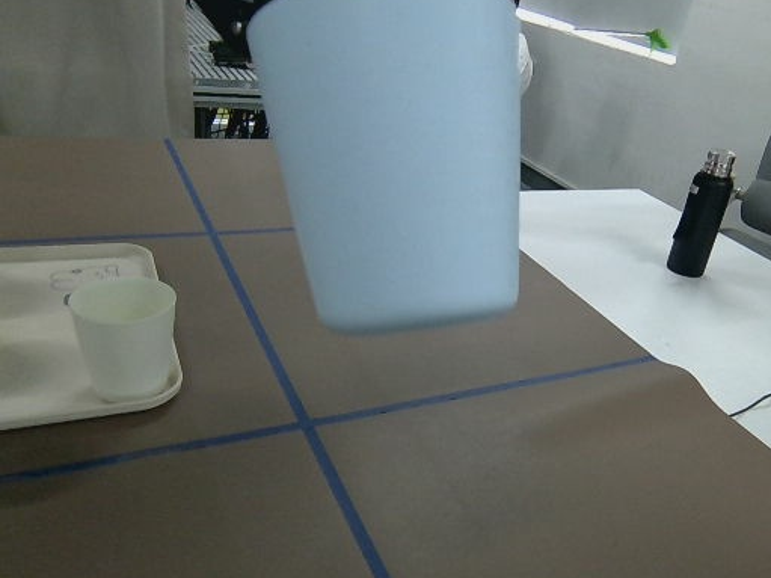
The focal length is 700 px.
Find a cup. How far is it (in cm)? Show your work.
Pixel: (122, 316)
Edge pixels: (122, 278), (122, 400)
Size in pixels = 400 - 278 = 122 px
True size ≈ 10.0 cm
Depth = focal length × true size / size in pixels = 700 × 10.0 / 122 = 57.4 cm
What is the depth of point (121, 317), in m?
0.58
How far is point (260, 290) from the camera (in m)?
0.77
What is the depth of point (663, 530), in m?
0.54
